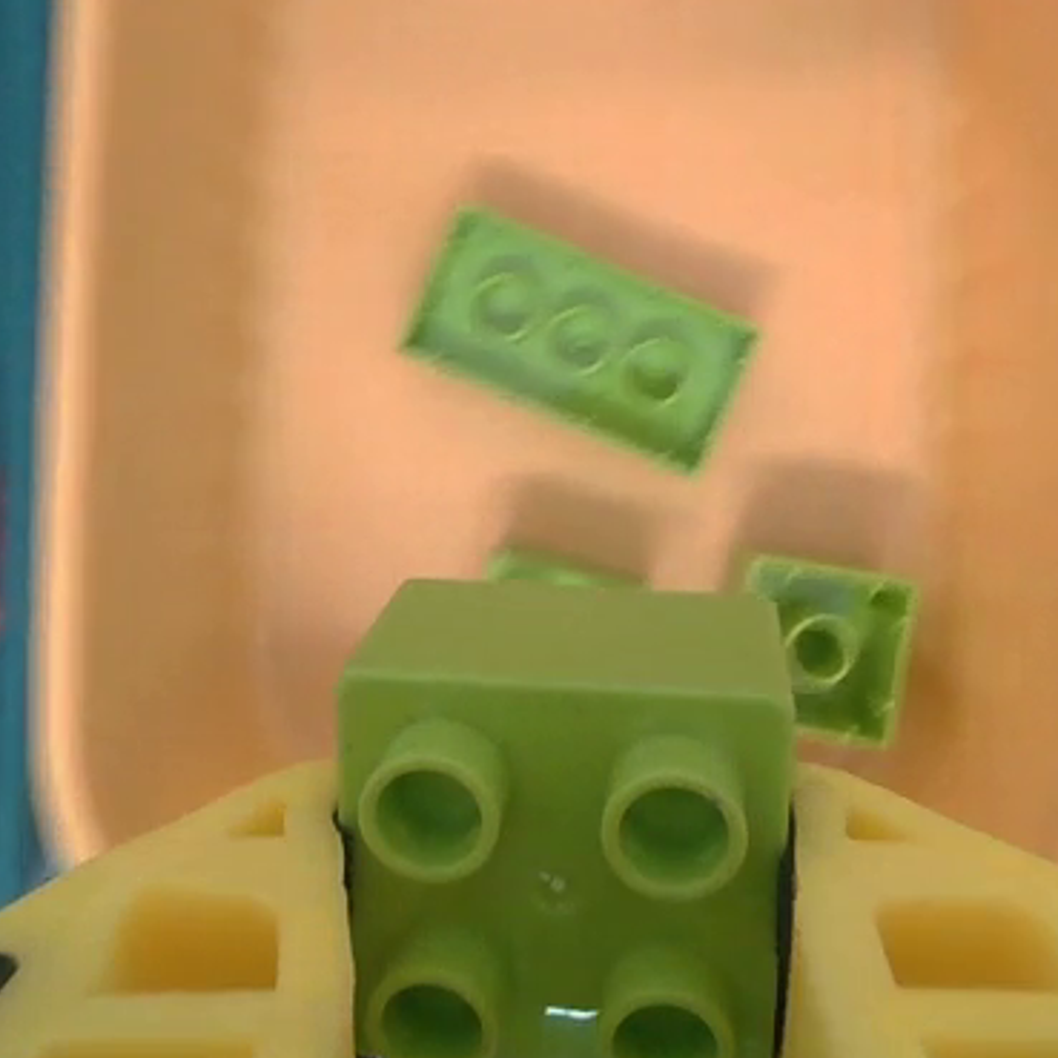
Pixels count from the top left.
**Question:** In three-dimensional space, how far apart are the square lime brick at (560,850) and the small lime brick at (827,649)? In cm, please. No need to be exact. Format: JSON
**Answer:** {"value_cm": 14}

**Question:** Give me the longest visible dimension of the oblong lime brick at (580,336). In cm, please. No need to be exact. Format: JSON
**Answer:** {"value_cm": 6}

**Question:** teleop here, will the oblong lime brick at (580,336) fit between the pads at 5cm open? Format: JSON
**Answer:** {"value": true}

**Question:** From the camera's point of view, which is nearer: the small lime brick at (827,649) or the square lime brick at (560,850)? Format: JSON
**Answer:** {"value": "square lime brick"}

